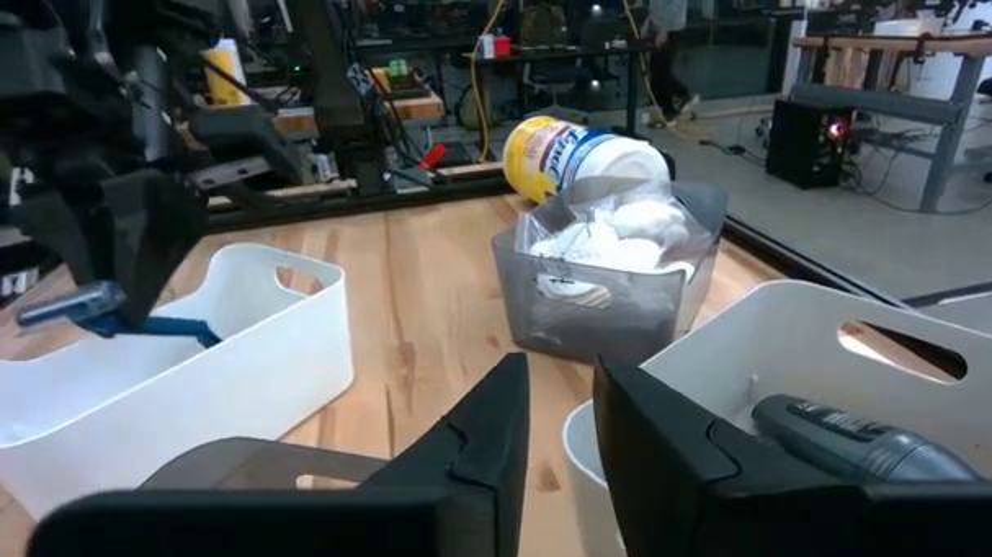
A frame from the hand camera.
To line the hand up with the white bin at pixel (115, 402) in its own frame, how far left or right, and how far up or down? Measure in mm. left 197; down 78
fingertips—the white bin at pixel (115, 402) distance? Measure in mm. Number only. 241
